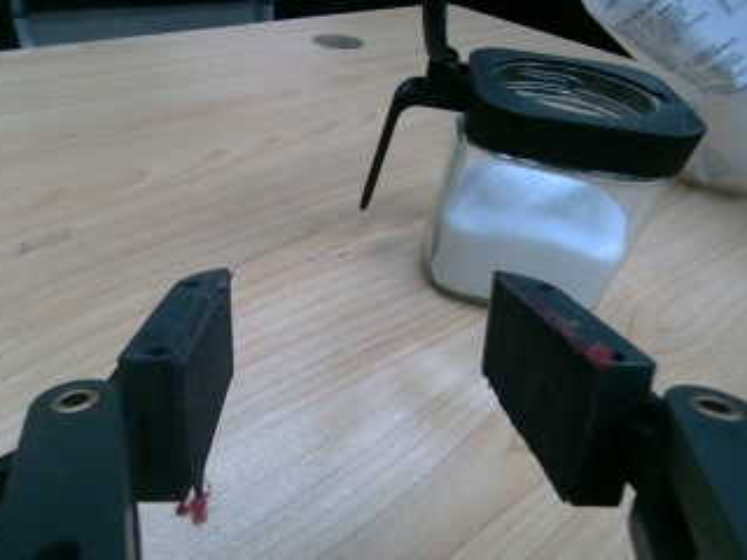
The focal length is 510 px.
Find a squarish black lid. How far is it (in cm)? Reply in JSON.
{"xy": [596, 99], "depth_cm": 19.7}
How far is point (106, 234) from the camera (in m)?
0.230
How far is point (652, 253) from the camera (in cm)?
24.8
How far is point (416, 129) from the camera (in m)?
0.342
